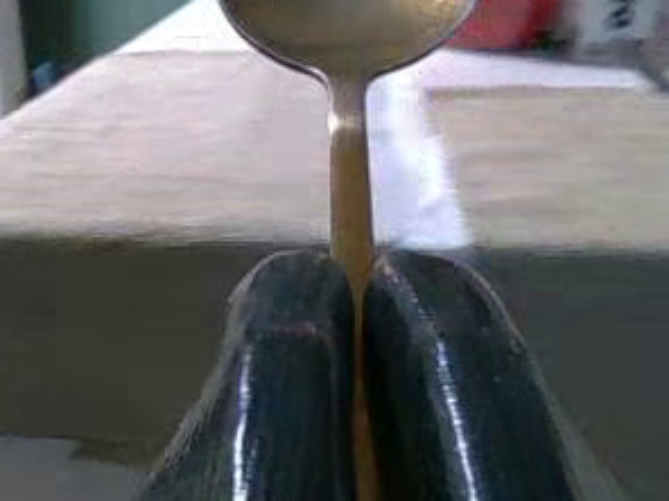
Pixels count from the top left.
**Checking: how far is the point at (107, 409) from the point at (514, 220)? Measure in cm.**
The straight-line distance between the point at (107, 409) and the point at (514, 220) is 16.1 cm.

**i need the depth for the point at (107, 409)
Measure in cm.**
The distance from the camera to the point at (107, 409) is 32.9 cm.

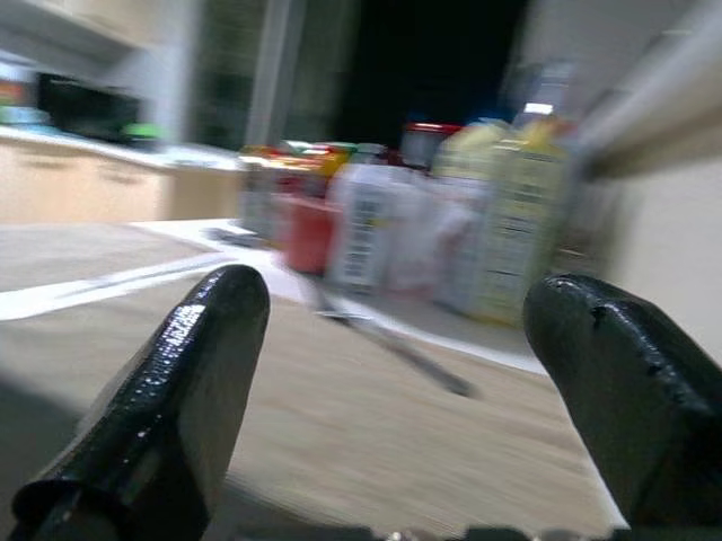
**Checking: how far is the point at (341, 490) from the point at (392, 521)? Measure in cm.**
The straight-line distance between the point at (341, 490) and the point at (392, 521) is 2.3 cm.

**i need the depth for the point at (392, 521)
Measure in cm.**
The distance from the camera to the point at (392, 521) is 17.1 cm.

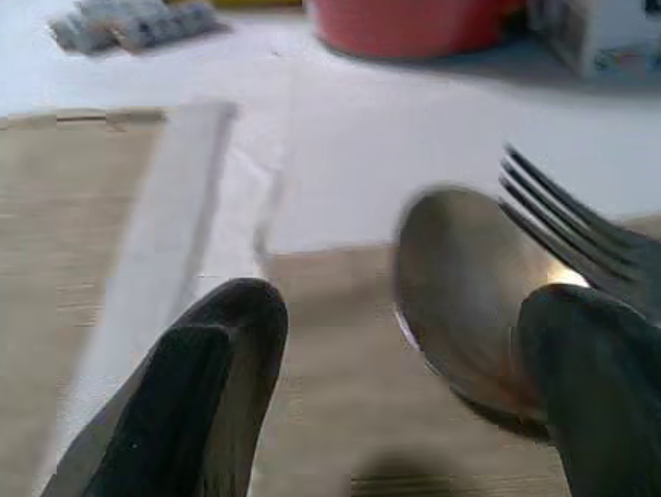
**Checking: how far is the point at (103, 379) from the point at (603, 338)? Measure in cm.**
The straight-line distance between the point at (103, 379) and the point at (603, 338) is 10.1 cm.

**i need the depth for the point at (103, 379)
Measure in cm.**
The distance from the camera to the point at (103, 379) is 13.2 cm.

